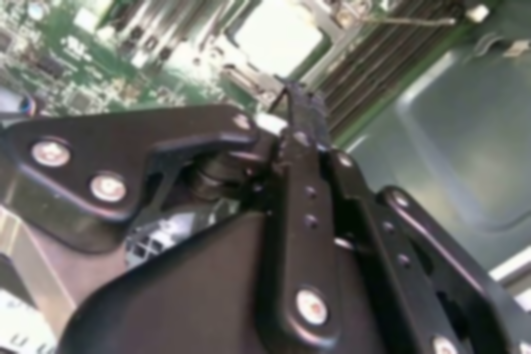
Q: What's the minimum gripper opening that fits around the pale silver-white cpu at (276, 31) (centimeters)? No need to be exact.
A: 5
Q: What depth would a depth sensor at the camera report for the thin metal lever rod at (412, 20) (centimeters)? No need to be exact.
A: 24
